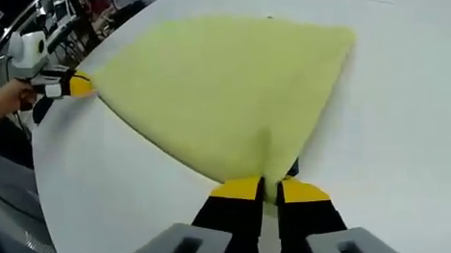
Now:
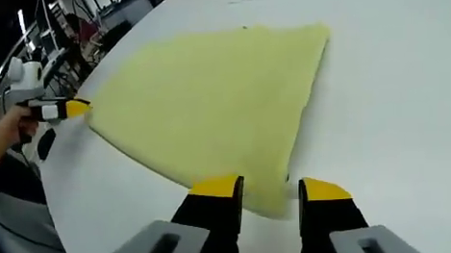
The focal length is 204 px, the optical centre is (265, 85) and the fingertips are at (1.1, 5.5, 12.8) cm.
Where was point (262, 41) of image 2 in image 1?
[286, 33]
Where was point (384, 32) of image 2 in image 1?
[406, 43]
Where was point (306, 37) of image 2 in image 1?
[331, 37]
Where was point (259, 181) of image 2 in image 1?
[268, 172]
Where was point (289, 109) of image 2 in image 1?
[308, 105]
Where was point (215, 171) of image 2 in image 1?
[225, 156]
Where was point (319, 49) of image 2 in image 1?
[344, 51]
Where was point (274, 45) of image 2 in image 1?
[299, 38]
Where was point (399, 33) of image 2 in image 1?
[420, 46]
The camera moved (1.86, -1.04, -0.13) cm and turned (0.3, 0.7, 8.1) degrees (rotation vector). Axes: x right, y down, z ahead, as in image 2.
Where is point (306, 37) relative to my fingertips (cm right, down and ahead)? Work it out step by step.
Match in image 1: (331, 37)
Lens distortion: too large to triangulate
Estimated depth ≈ 23.2 cm
Right of the camera ≈ 4.8 cm
Down from the camera ≈ -5.6 cm
Offset = (right, down, depth) - fingertips = (4.8, -5.6, 23.2) - (1.1, 5.5, 12.8) = (3.7, -11.1, 10.4) cm
If I closed now, would that point be between the fingertips? no
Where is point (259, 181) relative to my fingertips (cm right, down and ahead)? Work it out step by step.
Match in image 1: (268, 172)
Lens distortion: too large to triangulate
Estimated depth ≈ 13.4 cm
Right of the camera ≈ -0.4 cm
Down from the camera ≈ 6.8 cm
Offset = (right, down, depth) - fingertips = (-0.4, 6.8, 13.4) - (1.1, 5.5, 12.8) = (-1.5, 1.3, 0.6) cm
If I closed now, would that point be between the fingertips? maybe
